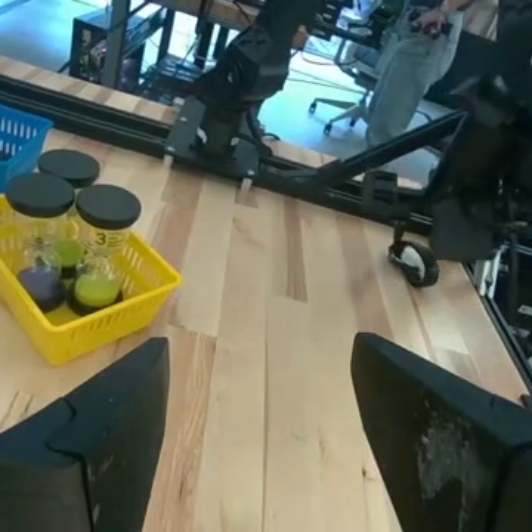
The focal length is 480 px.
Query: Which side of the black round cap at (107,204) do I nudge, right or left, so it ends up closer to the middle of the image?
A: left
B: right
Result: A
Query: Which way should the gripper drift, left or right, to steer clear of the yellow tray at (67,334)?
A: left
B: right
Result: B
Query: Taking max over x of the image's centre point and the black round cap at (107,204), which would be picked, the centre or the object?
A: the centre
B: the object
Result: A
